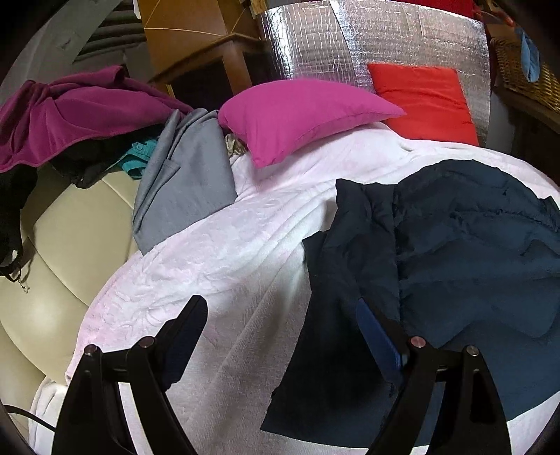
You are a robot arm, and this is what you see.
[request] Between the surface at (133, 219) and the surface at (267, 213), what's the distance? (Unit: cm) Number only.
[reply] 31.7
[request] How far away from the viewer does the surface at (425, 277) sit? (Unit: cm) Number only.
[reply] 15.0
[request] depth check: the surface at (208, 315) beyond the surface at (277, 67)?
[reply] no
